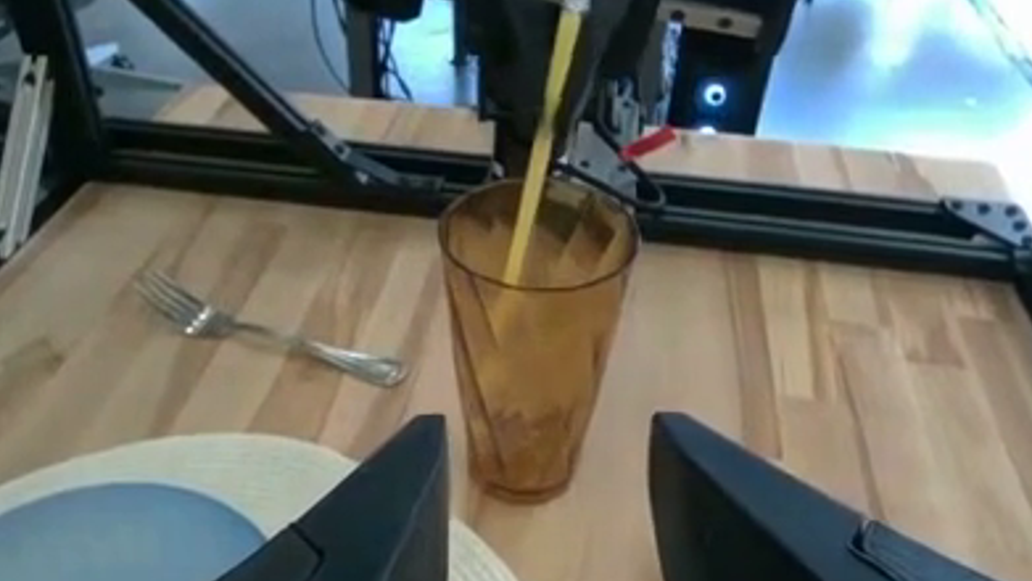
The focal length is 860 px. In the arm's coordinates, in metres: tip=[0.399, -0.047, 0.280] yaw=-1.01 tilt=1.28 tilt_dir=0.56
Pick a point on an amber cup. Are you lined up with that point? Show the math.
Amber cup: pixel (534, 347)
Going straight down, the gripper lands: below the image
Offset right in the image ~ 0.012 m
Offset up in the image ~ 0.220 m
Image right, in the arm's axes = (cos(yaw), sin(yaw)) = (cos(-1.01), sin(-1.01)) = (0.532, -0.847)
Image up, in the arm's axes = (-sin(yaw), cos(yaw)) = (0.847, 0.532)
Move = offset right * image right + offset up * image up = 0.012 * (0.532, -0.847) + 0.220 * (0.847, 0.532) = (0.193, 0.107) m
Target = tip + move = (0.399, -0.047) + (0.193, 0.107) = (0.592, 0.060) m
Length of the move = sqrt(0.193**2 + 0.107**2) = 0.221 m
Lined up (within 0.02 m)? 0.221 >= 0.02, so no
